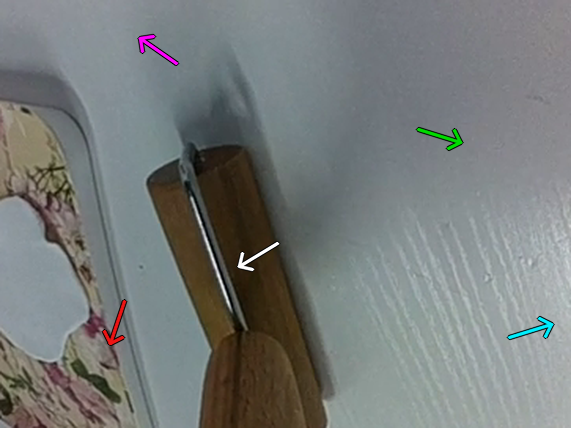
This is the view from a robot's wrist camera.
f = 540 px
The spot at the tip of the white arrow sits 15.1 centimetres from the camera.
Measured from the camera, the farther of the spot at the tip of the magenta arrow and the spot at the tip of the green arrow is the spot at the tip of the magenta arrow.
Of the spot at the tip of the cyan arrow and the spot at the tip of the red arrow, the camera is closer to the spot at the tip of the cyan arrow.
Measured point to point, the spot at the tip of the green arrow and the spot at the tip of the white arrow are 6.8 centimetres apart.
